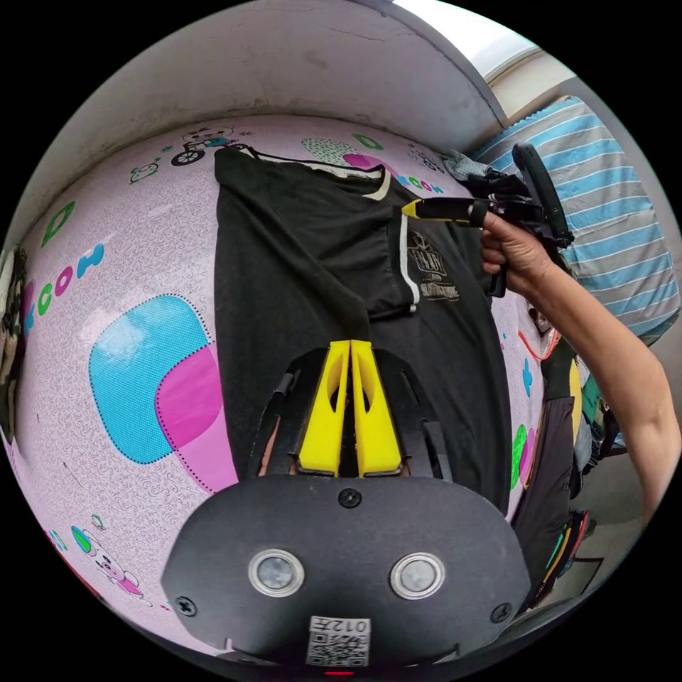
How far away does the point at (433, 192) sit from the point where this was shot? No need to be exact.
45cm.
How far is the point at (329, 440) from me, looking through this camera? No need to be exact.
7cm.
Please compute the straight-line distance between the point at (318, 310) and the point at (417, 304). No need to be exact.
15cm.
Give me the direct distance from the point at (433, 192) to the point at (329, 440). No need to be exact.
68cm.
